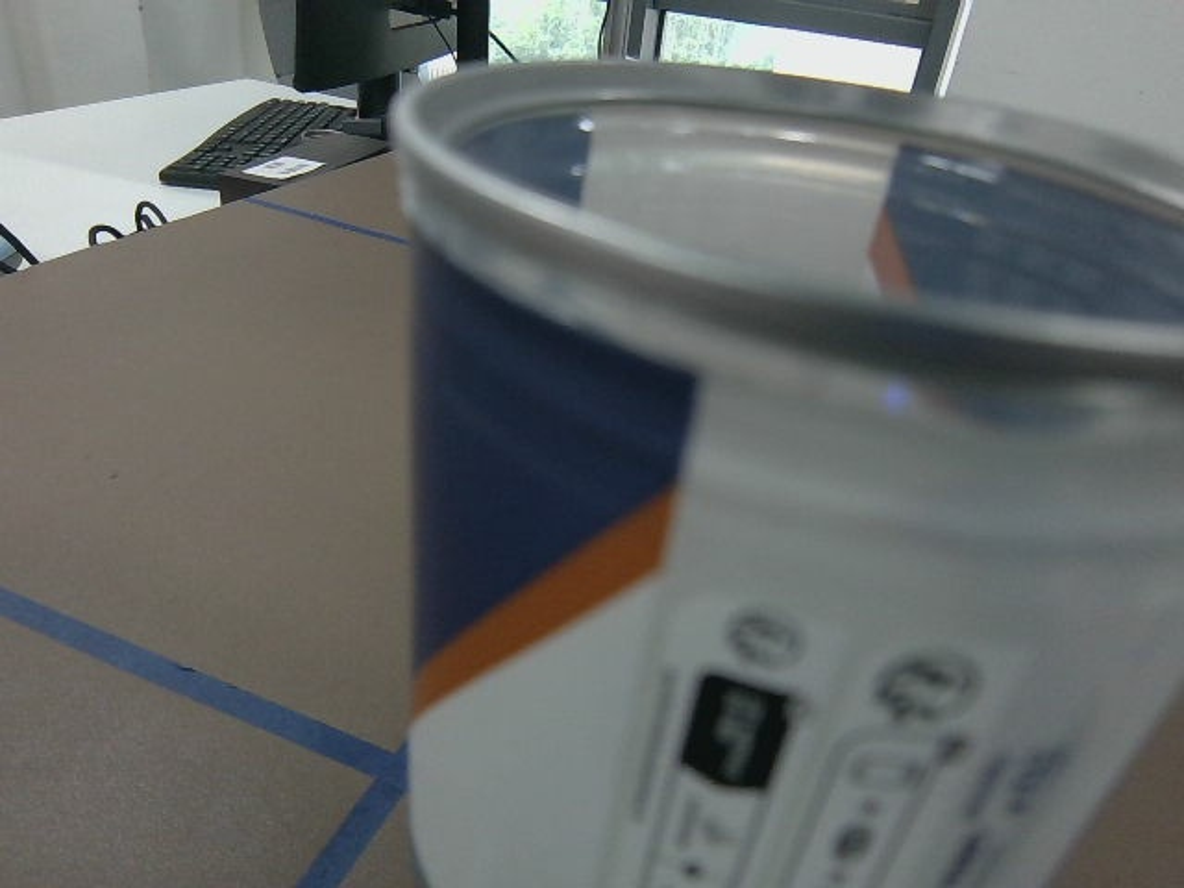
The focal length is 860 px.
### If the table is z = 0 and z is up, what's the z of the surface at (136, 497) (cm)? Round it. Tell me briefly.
It's 0 cm up.

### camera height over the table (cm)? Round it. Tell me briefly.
It's 23 cm up.

